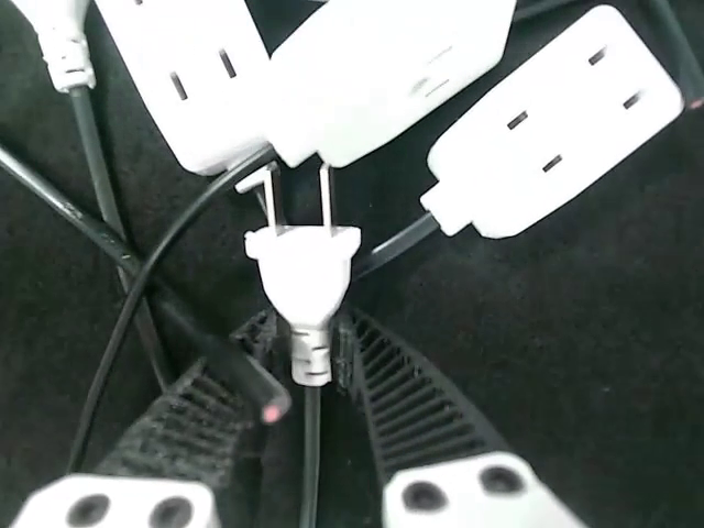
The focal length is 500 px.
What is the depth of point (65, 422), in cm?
13.6
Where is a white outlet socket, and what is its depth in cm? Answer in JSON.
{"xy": [384, 66], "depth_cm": 10.0}
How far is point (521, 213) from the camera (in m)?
0.110
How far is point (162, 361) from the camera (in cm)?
13.2
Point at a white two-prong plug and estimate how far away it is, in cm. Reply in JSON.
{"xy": [303, 271], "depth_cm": 10.6}
